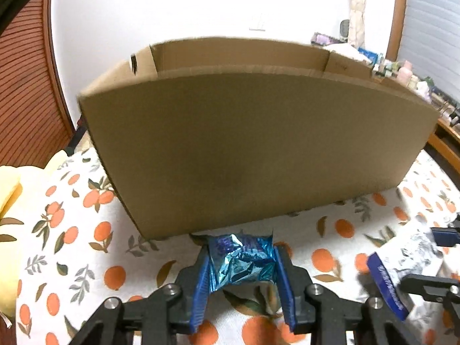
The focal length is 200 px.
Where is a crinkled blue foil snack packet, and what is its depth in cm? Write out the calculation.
Location: (242, 258)
Edge pixels: (211, 263), (275, 256)
Size in pixels = sqrt((275 - 211)^2 + (263 - 256)^2) = 64 px
Real size: about 3.4 cm
Distance from the camera = focal length * real size / size in pixels = 200 * 3.4 / 64 = 10.6 cm
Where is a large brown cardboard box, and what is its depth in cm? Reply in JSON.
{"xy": [210, 132], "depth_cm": 9.8}
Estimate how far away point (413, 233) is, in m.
0.130
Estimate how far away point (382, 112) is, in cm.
11.4
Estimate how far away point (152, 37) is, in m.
1.211
